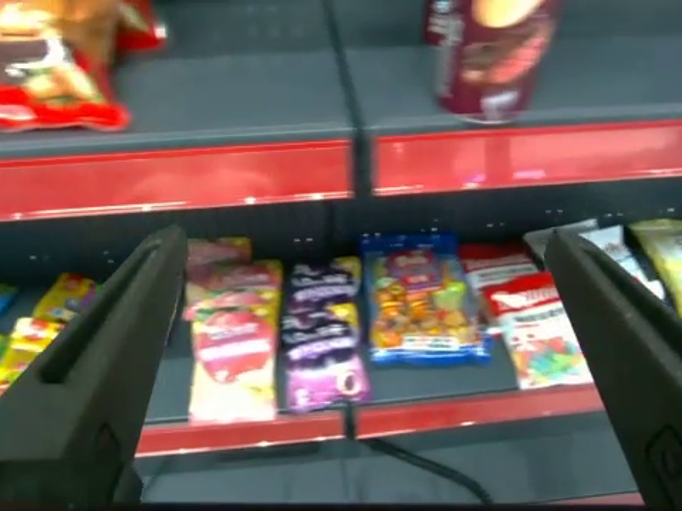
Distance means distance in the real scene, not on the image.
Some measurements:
Q: Could you work out the distance between the point at [338, 322] and the point at [644, 453]? A rough figure will do. Tell me briefly.
A: Around 602 mm, point to point.
Q: I need to know which is nearer the camera, the point at [418, 273] or the point at [273, 105]. Tell me briefly.
A: The point at [273, 105], I think.
Q: Can you tell how far the point at [338, 322] is from the camera? A rough figure will do. Tell me briefly.
A: I'd estimate 683 mm.
